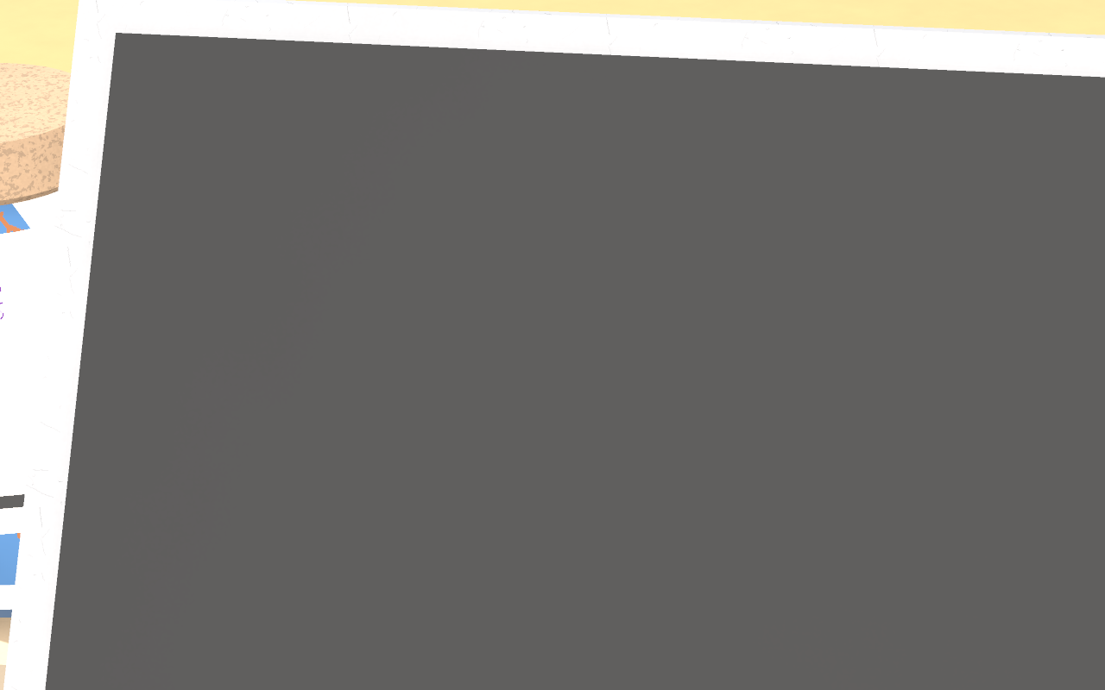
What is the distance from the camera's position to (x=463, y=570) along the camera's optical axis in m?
0.530

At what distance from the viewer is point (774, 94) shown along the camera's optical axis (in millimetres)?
535

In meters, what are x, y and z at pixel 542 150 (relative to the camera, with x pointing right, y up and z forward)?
(-0.002, 0.040, 0.540)

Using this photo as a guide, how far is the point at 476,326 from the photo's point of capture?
21.13 inches

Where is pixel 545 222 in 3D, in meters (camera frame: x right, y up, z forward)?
(-0.001, 0.025, 0.538)

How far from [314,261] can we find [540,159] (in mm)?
51

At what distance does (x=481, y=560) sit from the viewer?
530mm

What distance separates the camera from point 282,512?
0.537 m

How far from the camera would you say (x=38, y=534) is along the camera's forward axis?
54.4 cm

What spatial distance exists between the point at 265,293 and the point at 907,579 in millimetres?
143

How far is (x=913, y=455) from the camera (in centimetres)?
52.0

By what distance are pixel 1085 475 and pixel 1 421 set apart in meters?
0.255

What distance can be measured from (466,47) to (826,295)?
91 mm

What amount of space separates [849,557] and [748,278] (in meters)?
0.059

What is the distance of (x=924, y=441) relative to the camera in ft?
1.707

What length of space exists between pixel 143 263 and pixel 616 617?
12.3 cm

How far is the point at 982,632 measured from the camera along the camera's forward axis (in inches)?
20.21

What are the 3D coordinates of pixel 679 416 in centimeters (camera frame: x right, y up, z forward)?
(2.5, -1.4, 52.8)
